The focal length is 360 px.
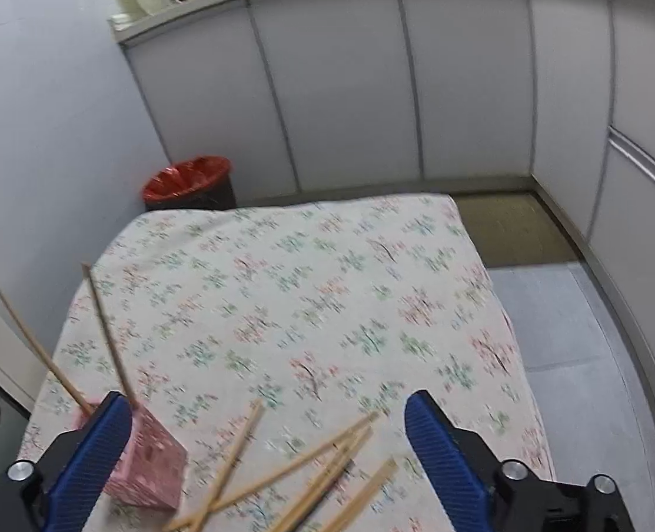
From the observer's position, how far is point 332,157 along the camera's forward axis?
1.086 m

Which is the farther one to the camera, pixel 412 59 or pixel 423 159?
pixel 423 159

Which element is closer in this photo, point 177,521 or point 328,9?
point 177,521

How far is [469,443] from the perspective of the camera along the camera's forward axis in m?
0.083

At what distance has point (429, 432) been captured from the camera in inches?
3.84

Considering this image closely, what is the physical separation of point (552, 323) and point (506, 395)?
0.543m

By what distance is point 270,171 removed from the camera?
3.669 feet

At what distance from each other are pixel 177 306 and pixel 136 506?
286 mm

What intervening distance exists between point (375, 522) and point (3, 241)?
699 millimetres

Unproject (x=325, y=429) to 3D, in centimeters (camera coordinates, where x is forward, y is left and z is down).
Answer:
(32.1, -0.2, 15.4)

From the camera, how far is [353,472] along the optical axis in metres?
0.283

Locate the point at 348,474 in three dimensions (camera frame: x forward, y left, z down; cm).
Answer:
(28.2, -2.4, 18.1)

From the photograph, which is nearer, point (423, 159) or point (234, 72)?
point (234, 72)

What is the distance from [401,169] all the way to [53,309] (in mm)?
1022

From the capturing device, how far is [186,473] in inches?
11.60

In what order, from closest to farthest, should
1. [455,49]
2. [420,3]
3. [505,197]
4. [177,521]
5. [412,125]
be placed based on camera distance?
[177,521] → [420,3] → [455,49] → [412,125] → [505,197]

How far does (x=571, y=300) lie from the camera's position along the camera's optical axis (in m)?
0.767

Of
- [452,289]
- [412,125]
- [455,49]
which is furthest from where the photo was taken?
[412,125]

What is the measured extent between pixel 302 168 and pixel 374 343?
2.713 ft

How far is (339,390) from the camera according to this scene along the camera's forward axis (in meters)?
0.353

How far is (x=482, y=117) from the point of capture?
3.198ft

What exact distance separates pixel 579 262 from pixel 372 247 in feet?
2.464

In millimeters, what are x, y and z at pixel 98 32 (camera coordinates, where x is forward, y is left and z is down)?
(701, 590, -678)
